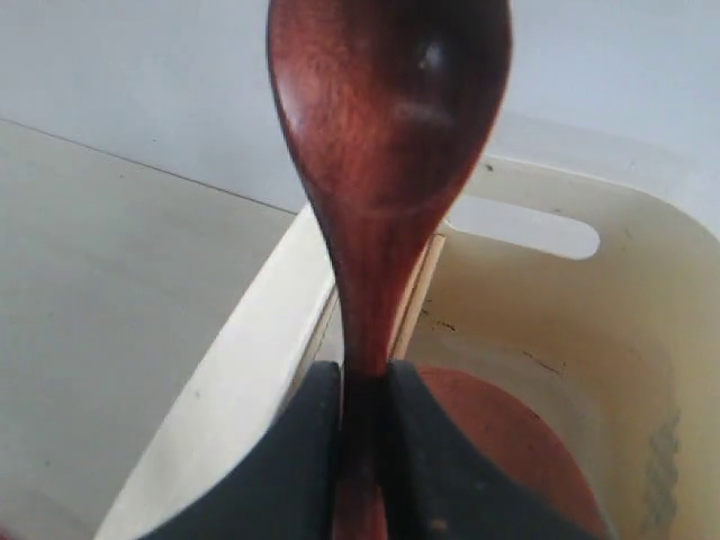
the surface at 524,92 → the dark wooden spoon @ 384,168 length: 8.2 in
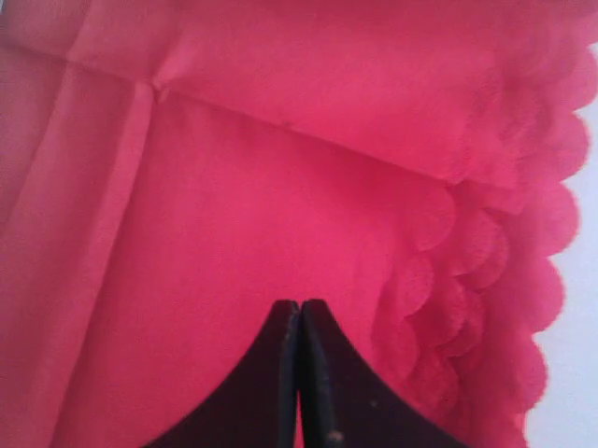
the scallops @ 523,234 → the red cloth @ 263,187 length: 5.4 in
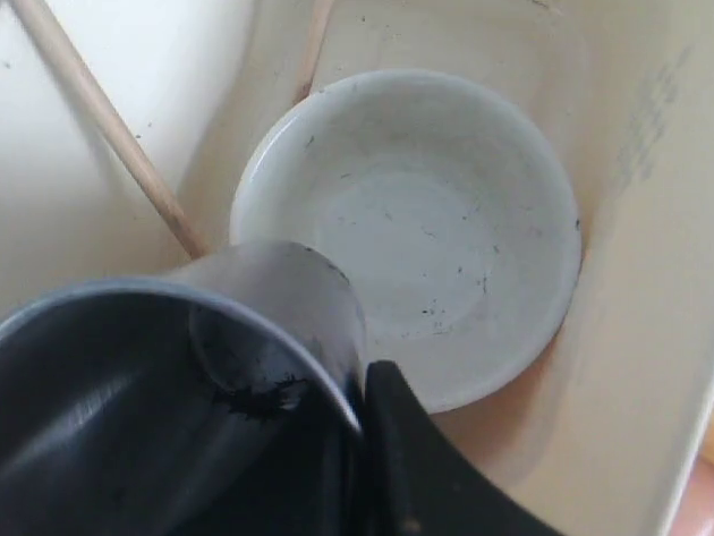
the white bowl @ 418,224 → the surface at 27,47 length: 6.6 in
